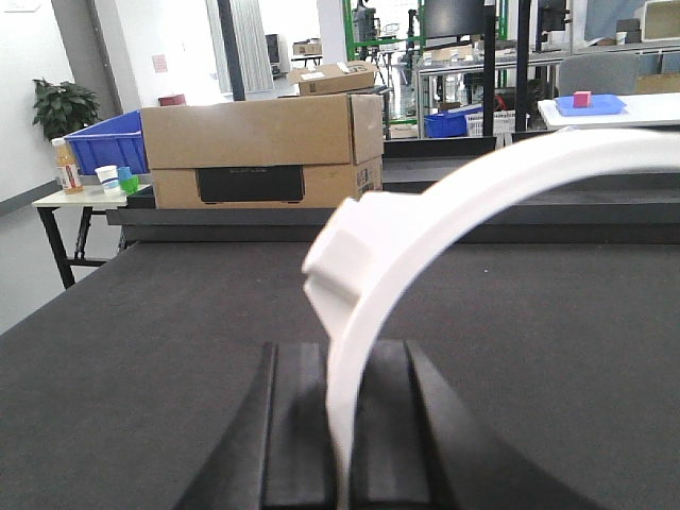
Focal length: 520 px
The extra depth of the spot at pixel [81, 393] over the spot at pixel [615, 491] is 0.23 m.
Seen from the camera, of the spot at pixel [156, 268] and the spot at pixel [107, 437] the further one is the spot at pixel [156, 268].
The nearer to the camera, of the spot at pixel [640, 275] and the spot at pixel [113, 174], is the spot at pixel [640, 275].
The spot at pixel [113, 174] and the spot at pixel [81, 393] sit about 1.17 m from each other.
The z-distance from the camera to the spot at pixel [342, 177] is 1.03 m.
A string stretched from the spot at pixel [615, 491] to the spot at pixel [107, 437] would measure 0.53 m.
